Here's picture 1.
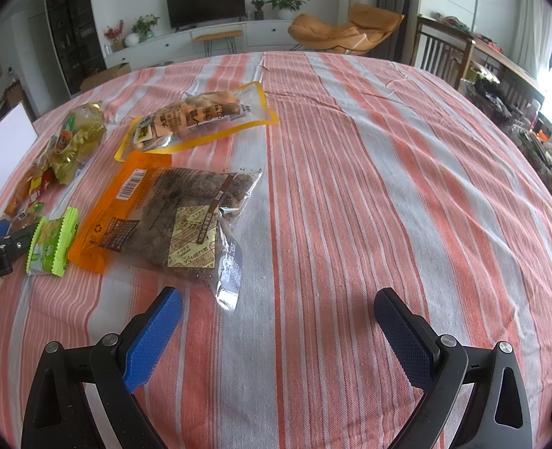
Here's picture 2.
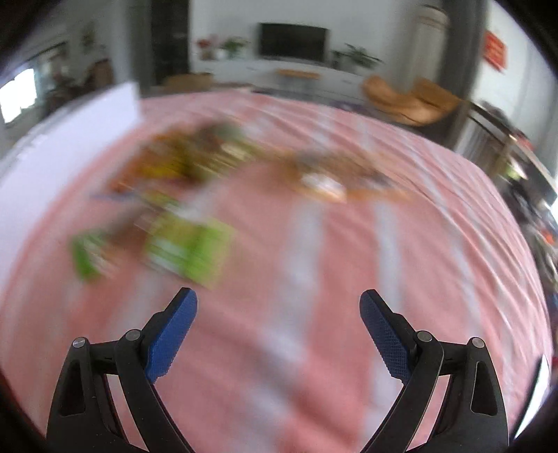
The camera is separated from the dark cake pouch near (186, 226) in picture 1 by 12.6 centimeters.
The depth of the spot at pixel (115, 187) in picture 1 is 16.1 centimeters.
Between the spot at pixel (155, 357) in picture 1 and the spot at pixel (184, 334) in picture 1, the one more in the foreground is the spot at pixel (155, 357) in picture 1.
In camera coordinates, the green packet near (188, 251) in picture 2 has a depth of 13.7 centimeters.
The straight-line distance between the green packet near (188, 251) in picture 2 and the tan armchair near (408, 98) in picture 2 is 193.4 centimeters.
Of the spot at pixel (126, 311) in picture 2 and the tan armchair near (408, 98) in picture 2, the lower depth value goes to the spot at pixel (126, 311) in picture 2.
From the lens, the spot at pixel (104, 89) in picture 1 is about 37.1 centimeters away.
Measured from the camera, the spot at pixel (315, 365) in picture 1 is 9.8 centimeters away.
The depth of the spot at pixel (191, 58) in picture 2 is 201.4 centimeters.
